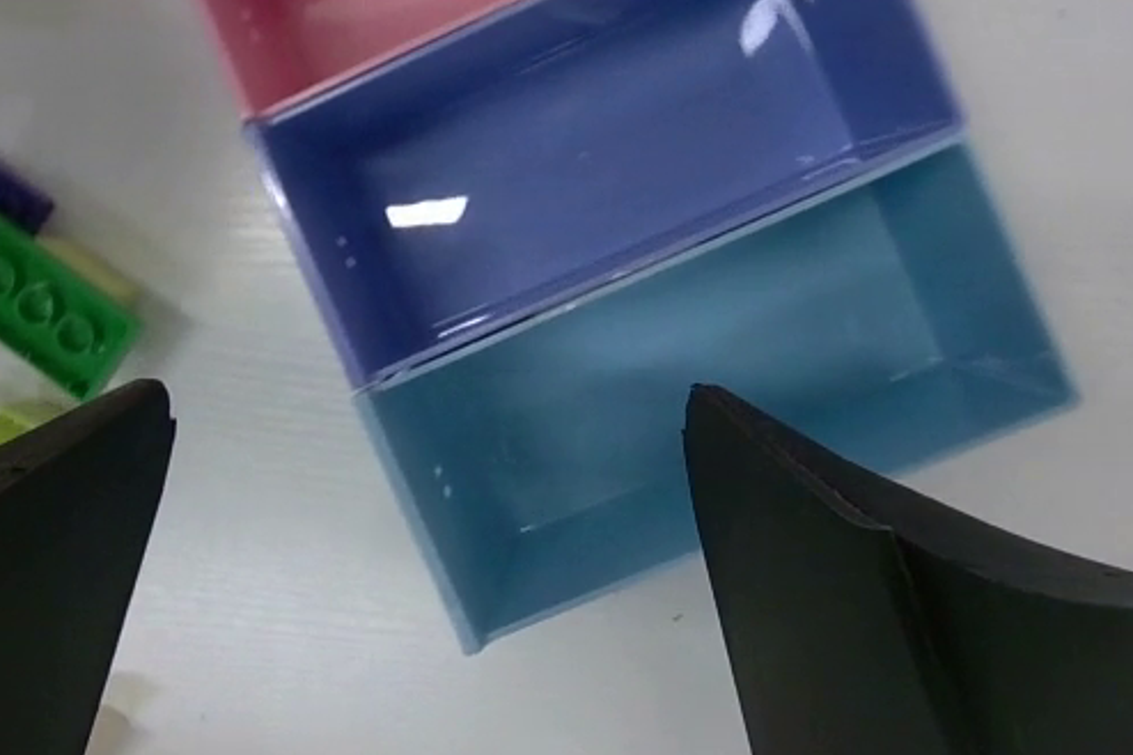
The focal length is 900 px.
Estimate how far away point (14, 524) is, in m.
0.10
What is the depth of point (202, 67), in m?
0.31
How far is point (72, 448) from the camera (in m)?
0.11
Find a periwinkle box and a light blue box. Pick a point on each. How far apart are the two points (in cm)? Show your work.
Periwinkle box: at (622, 113), depth ≈ 29.2 cm
Light blue box: at (737, 366), depth ≈ 29.4 cm
Difference across the image ≈ 9.0 cm
Depth difference = 29.4 − 29.2 = 0.2 cm
Total distance = √(difference across the image² + depth difference²) = √(9.0² + 0.2²) = 9.0 cm
